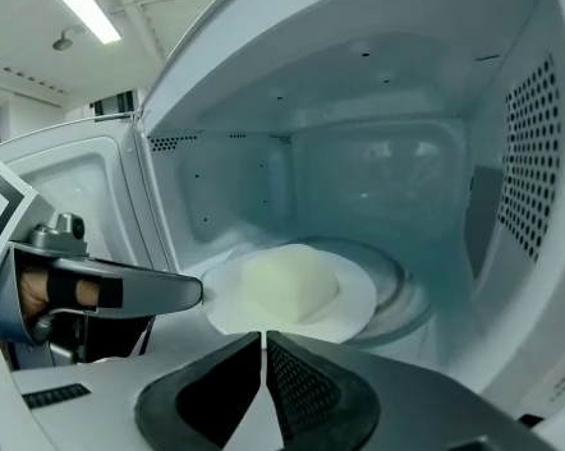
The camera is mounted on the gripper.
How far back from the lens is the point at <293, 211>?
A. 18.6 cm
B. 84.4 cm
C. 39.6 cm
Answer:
C.
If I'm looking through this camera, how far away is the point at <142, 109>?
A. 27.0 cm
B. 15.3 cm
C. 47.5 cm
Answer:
B.
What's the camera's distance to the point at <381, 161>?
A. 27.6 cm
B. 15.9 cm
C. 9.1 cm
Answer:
A.
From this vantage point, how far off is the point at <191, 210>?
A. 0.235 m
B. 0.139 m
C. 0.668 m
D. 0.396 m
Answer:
A.
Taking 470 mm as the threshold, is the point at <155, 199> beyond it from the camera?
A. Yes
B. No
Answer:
B.
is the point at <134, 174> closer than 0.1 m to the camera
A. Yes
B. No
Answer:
B.
